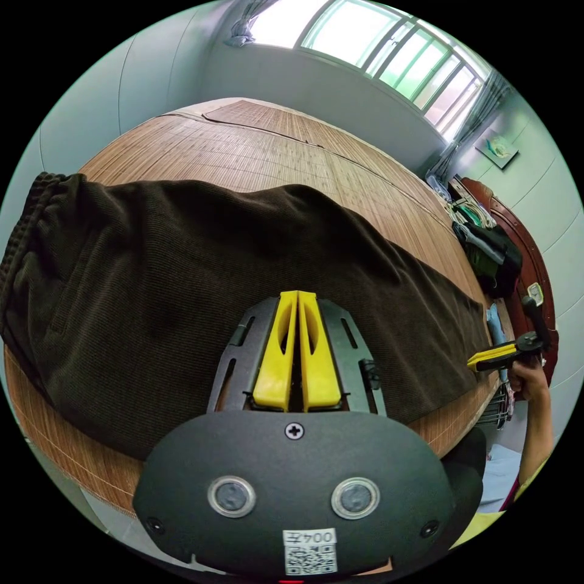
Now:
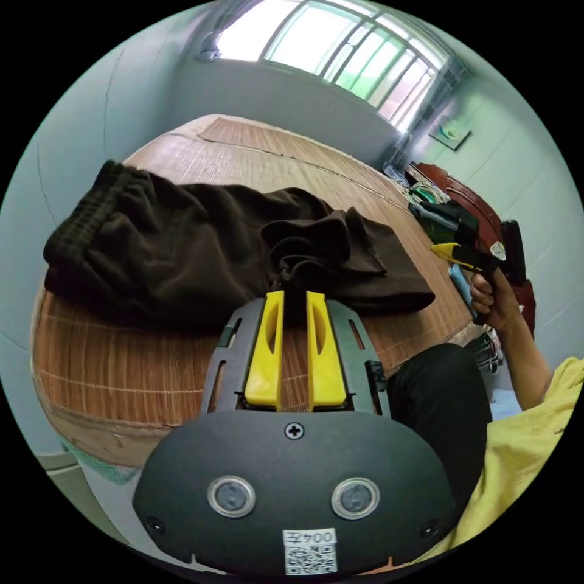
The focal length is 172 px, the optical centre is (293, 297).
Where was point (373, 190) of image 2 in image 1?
[417, 201]
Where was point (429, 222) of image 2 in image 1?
[474, 249]
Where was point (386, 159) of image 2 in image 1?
[429, 167]
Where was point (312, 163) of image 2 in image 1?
[345, 157]
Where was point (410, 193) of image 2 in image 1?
[454, 209]
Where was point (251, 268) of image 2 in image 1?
[168, 357]
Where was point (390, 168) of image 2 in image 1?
[433, 177]
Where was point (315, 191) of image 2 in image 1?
[342, 192]
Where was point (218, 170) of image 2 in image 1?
[203, 155]
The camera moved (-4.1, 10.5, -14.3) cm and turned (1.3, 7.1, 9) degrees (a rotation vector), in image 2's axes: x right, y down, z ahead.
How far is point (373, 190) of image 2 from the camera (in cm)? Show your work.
Match in image 1: (417, 201)
Lens distortion: too large to triangulate
Depth by eye ~ 81.5 cm
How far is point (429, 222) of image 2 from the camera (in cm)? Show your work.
Match in image 1: (474, 249)
Lens distortion: too large to triangulate
Depth by eye ~ 87.8 cm
